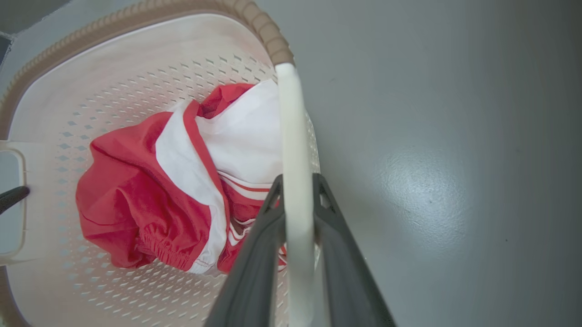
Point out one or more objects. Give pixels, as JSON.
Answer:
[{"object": "basket", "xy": [113, 72]}]

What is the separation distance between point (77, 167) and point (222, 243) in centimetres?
19.9

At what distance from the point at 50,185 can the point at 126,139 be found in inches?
4.30

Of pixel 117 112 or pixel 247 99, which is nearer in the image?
pixel 247 99

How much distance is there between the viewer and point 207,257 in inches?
7.86

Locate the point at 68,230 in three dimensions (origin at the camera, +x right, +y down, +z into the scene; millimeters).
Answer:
(-242, 75, 228)

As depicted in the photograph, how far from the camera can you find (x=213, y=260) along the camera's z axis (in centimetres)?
19.8

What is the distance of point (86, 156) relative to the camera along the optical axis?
0.246 meters

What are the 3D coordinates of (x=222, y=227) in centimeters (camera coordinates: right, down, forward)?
(-6.1, 5.8, 19.3)

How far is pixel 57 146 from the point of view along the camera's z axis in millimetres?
226

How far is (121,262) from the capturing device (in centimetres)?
22.4

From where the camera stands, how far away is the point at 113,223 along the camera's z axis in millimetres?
203

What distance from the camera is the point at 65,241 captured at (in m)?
0.222

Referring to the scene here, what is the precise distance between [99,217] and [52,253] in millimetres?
82

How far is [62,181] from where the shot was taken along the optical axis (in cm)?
23.3

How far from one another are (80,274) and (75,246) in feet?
0.108
